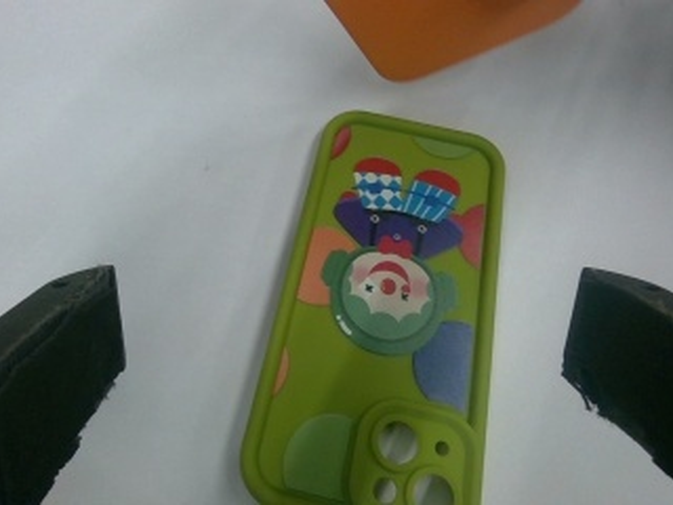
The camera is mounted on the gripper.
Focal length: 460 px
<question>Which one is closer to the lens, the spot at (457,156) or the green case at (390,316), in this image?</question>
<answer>Should be the green case at (390,316).</answer>
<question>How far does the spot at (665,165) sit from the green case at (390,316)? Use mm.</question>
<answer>Roughly 148 mm in a straight line.</answer>
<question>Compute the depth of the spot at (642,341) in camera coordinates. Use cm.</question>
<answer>Maybe 7.7 cm.</answer>
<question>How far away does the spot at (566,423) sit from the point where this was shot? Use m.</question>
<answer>The spot at (566,423) sits about 0.167 m away.</answer>
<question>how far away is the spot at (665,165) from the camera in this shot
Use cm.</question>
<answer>I'd say 21.1 cm.</answer>
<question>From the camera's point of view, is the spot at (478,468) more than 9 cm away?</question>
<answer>Yes.</answer>
